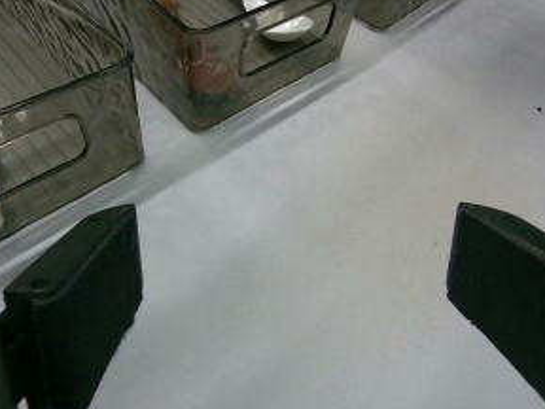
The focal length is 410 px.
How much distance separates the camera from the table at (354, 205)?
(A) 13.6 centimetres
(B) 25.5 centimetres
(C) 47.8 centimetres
B
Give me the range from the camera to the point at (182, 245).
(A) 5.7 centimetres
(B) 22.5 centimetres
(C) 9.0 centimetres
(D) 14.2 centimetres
B
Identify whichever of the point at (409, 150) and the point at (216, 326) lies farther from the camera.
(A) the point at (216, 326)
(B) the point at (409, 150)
B
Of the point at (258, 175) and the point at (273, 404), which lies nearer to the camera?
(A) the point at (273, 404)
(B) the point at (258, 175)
A
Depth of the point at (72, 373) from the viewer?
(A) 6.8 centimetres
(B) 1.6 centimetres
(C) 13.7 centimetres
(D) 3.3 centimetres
A
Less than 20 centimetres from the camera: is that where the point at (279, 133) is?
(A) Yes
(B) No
B
